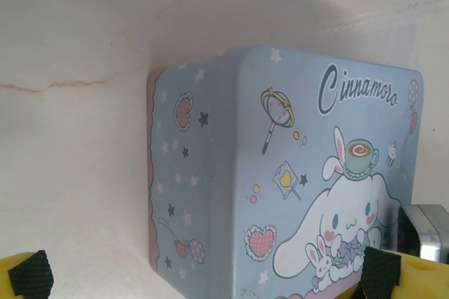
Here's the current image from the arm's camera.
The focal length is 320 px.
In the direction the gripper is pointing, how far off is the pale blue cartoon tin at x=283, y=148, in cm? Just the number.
5

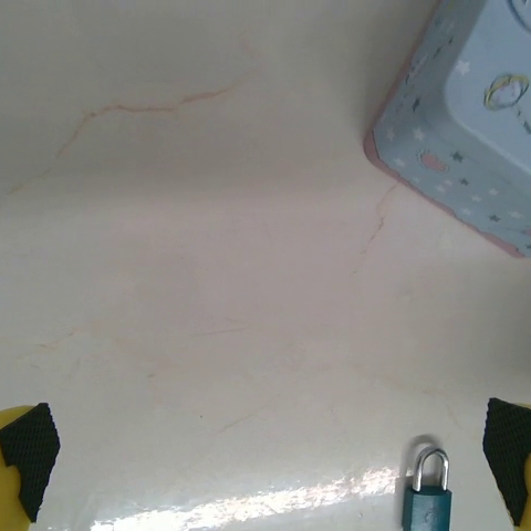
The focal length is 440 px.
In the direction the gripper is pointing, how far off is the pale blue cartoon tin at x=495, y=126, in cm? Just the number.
11

